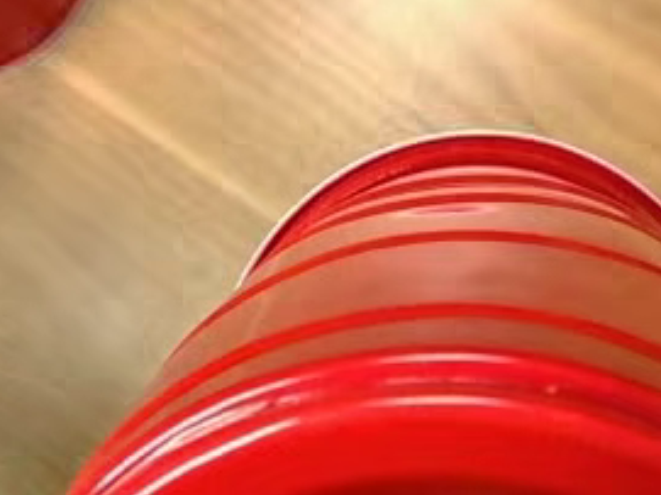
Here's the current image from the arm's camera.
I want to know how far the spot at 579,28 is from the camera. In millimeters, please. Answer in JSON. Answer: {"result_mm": 322}
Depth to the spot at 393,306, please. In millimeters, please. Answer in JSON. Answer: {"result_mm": 66}
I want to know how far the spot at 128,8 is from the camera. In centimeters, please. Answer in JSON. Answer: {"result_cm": 35.2}
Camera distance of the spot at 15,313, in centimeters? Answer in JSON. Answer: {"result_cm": 33.6}
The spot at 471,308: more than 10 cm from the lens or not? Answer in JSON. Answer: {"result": false}
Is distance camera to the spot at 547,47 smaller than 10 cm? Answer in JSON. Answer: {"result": false}
